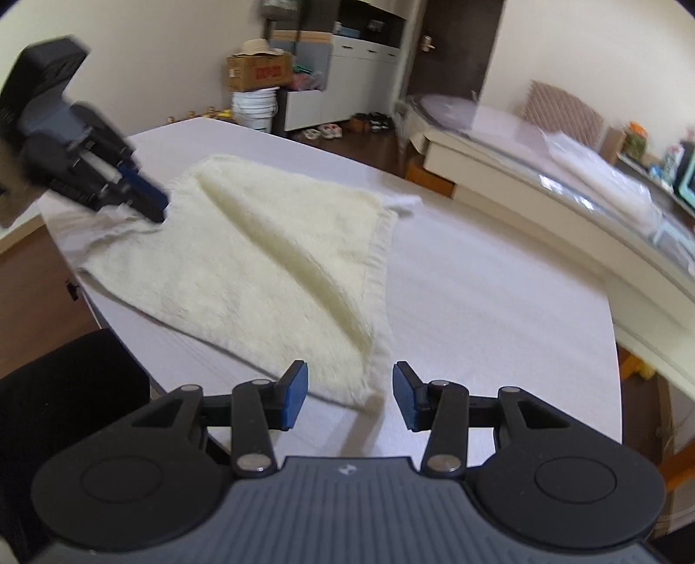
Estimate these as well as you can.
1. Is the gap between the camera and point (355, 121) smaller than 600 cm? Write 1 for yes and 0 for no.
1
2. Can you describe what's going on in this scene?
A black gripper with blue-tipped fingers is held over a white table where a pale yellow towel lies partly folded. Another similar gripper reaches in from the left near the towel's edge. Behind them is a room with a cardboard box, white cabinets, a dark door and some shoes on the floor.
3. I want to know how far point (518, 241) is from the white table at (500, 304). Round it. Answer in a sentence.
In the real scene, point (518, 241) and the white table at (500, 304) are separated by 14 cm, point to point.
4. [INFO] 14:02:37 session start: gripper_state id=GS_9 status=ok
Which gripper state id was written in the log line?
GS_9
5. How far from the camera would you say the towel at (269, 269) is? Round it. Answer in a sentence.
The estimated depth of the towel at (269, 269) from the camera is 24 cm.
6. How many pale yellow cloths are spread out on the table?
There is one pale yellow cloth on the table.
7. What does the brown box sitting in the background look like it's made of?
It looks like it's made of cardboard.
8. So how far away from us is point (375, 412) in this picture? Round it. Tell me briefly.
The distance between the lens and point (375, 412) is 17 cm.
